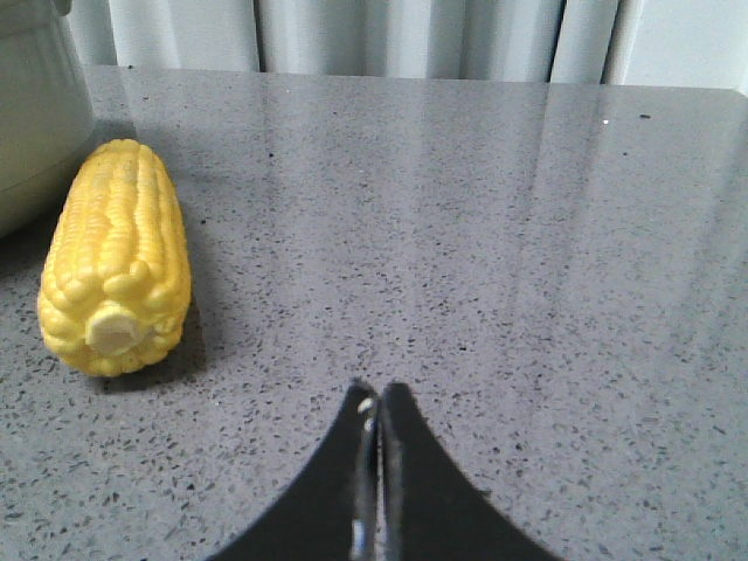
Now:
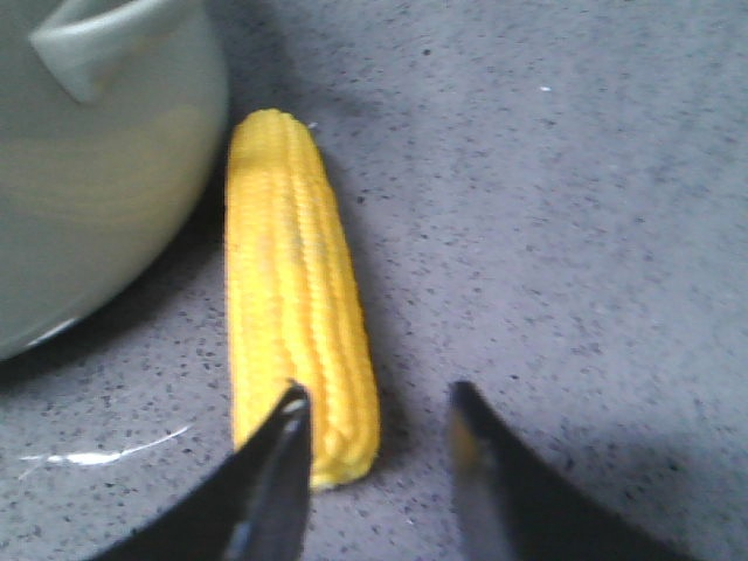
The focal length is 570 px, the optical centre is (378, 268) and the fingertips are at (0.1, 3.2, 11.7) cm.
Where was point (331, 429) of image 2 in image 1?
[137, 260]
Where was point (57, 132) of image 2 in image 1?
out of view
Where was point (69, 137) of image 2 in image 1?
out of view
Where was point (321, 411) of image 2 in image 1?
[130, 249]
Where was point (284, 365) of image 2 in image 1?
[99, 226]
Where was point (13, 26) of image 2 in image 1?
out of view
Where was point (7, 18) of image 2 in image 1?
out of view
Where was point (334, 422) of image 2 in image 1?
[142, 258]
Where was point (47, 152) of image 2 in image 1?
out of view
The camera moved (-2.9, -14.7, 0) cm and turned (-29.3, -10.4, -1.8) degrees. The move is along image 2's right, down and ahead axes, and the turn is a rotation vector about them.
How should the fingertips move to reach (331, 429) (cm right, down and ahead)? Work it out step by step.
In image 1: (137, 260)
Lens distortion: small
With the camera's turn undone = (137, 260) rotated by (29.3, 10.4, 1.8) degrees = (232, -59)
Shift in y = -59 - 429 = -488 px
Pixels from centre = -59 - 268 = -327 px
Depth = (focal length × move down - pixels from centre × move ahead) / shift = (570 × (-14.7) - (-327) × 0) / (-488) = (-8379 - 0) / (-488) = -8379 / (-488) = 17.2 cm
Right of the camera = (x - centre x) × depth / focal length = (331 - 378) × 17.2 / 570 = -1.4 cm
Down from the camera = (y - centre y) × depth / focal length = (429 - 268) × 17.2 / 570 = 4.9 cm
From the fingertips = (right, down, depth) - fingertips = (-1.4, 4.9, 17.2) - (0.1, 3.2, 11.7) = (-1.5, 1.7, 5.5) cm
Between the fingers? no
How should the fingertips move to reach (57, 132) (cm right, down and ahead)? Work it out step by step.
In image 1: out of view, so can't triangulate
Depth by eye ≈ 17.0 cm
Right of the camera ≈ -9.4 cm
Down from the camera ≈ -4.0 cm
From the fingertips = (right, down, depth) - fingertips = (-9.4, -4.0, 17.0) - (0.1, 3.2, 11.7) = (-9.5, -7.2, 5.3) cm
Between the fingers? no
